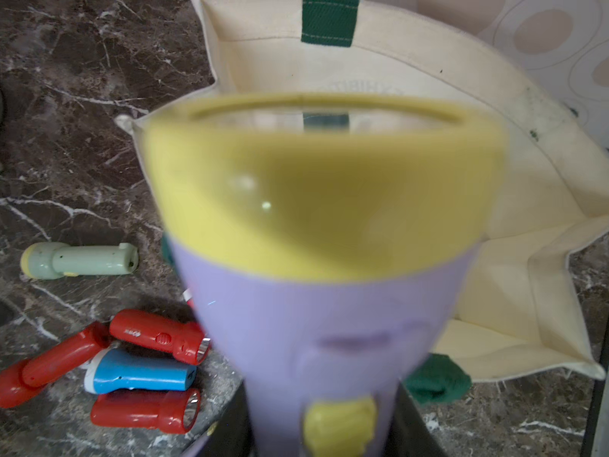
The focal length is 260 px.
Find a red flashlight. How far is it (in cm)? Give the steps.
Position in the image: (144, 329)
Edges: (115, 315), (208, 349)
Size in the image = √((208 − 115)² + (349 − 315)²) = 99 px
Physical size ≈ 12.6 cm
Depth = focal length × physical size / size in the image = 260 × 12.6 / 99 = 33.1 cm
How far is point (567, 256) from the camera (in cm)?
14.8
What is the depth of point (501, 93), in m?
0.189
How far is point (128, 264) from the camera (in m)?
0.343
